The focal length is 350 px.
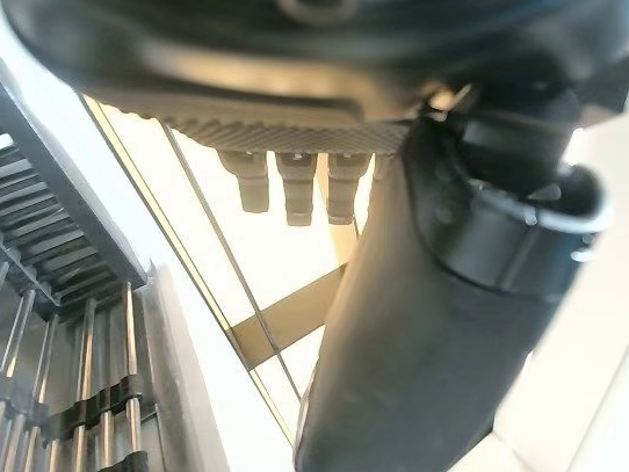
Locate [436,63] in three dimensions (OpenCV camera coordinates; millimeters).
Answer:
(17, -24, 50)

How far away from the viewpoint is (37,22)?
4.7 centimetres

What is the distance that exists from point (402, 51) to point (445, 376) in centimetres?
5.2

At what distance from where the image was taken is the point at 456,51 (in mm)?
48

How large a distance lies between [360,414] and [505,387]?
28mm

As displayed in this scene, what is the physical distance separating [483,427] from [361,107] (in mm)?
63

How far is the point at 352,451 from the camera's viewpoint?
7.4cm

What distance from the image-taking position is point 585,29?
0.045 m

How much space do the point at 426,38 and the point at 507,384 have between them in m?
0.056

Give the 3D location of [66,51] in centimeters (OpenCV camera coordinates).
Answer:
(-3.3, -2.5, 5.0)

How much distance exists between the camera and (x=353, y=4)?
44mm

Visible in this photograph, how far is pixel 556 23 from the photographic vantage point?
4.4 centimetres

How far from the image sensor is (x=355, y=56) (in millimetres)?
49

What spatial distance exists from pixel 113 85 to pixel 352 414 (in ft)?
0.232

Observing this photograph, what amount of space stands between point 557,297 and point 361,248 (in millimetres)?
31

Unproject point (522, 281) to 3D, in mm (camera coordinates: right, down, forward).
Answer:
(30, 7, 49)

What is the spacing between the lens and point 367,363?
6.4 cm

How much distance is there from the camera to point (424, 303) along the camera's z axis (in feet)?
0.178
